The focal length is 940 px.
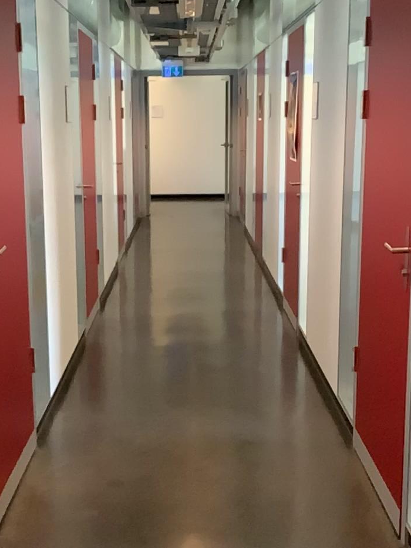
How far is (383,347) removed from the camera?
154 inches

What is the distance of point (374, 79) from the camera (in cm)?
393

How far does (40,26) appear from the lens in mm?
4780

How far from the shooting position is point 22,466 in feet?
13.3

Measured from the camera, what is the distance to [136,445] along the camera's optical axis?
4383mm

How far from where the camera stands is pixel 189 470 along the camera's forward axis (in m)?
4.07

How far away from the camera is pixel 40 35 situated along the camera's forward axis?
15.6 feet

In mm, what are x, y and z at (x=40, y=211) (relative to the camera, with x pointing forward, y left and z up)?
(4602, 814, 307)

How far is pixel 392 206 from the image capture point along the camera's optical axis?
379 centimetres

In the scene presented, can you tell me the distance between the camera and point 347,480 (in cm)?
398
